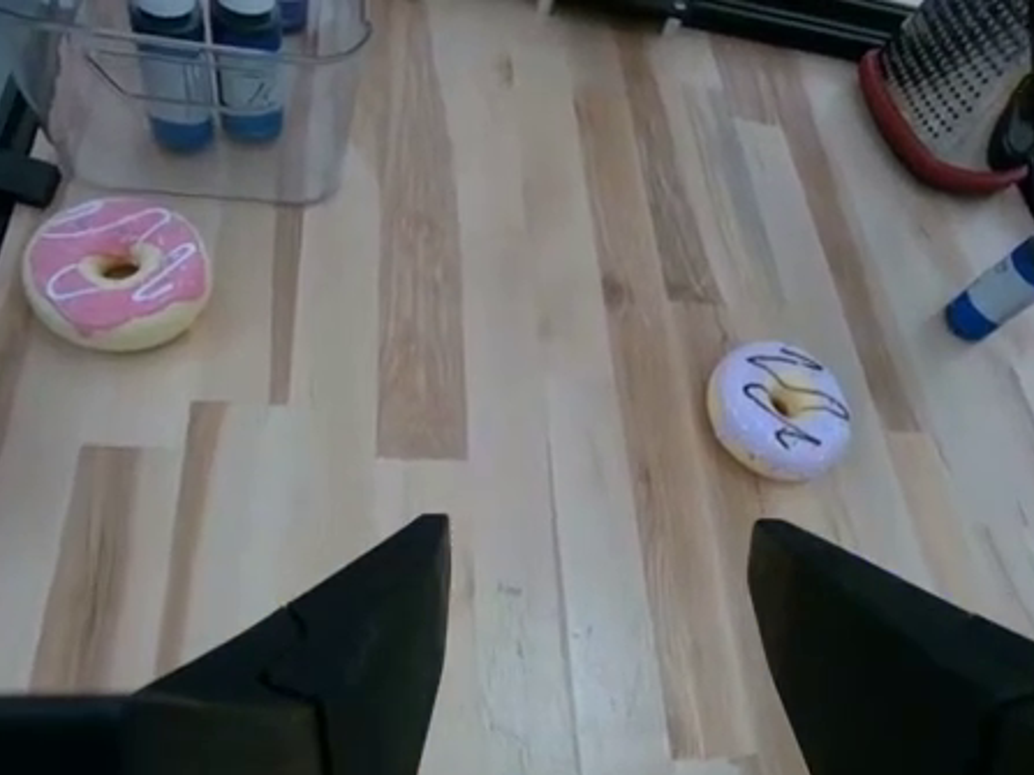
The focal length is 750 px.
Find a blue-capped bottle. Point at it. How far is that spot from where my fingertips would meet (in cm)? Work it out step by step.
Where the fingertips would meet: at (605, 550), depth ≈ 10.9 cm
Blue-capped bottle: at (262, 107), depth ≈ 36.5 cm
Ahead = object depth − fingertip depth = 36.5 − 10.9 = 25.6 cm
Right of the fingertips ≈ -14.3 cm
Down from the fingertips ≈ -17.3 cm
Total distance = √(ahead² + right² + down²) = √(25.6² + (-14.3)² + (-17.3)²) = 34.0 cm
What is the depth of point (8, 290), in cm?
36.3
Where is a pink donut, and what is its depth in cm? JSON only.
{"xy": [119, 281], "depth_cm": 35.3}
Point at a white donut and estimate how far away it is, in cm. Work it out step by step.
Pixel: (776, 403)
Opposite edges: (724, 358), (830, 464)
Apparent size = √((830 − 724)² + (464 − 358)²) = 150 px
Actual size ≈ 8.2 cm
Distance from the camera = focal length × actual size ÷ apparent size = 750 × 8.2 ÷ 150 = 41.0 cm
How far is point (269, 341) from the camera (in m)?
0.386
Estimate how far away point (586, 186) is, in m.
0.502
